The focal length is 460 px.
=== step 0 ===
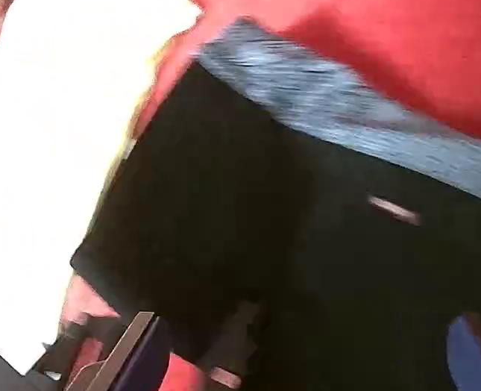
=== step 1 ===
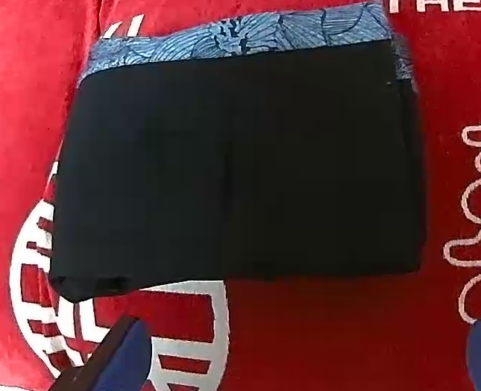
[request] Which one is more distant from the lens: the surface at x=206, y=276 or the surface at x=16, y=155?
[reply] surface at x=16, y=155
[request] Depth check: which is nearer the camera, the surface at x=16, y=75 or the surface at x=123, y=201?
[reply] surface at x=123, y=201
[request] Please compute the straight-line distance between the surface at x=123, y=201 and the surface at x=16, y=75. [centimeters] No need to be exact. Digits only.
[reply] 31
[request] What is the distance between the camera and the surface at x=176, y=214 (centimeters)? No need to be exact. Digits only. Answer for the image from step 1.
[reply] 32
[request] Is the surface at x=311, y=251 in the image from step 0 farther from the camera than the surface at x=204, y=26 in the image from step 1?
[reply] no
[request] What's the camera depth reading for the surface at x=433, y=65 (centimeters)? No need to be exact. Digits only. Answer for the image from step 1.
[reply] 35
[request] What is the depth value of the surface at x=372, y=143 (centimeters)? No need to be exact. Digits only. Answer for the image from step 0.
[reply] 23
